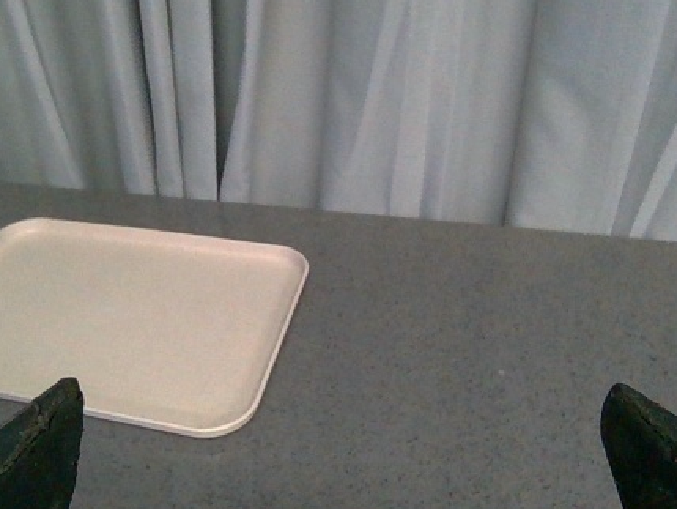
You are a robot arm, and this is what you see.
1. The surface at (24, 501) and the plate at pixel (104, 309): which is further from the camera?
The plate at pixel (104, 309).
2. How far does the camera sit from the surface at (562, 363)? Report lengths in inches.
18.8 in.
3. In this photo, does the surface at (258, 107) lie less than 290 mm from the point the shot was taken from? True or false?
False.
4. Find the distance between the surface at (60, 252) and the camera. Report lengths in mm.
592 mm.
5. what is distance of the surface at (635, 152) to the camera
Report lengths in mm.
573 mm.
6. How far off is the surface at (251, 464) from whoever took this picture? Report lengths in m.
0.386 m.
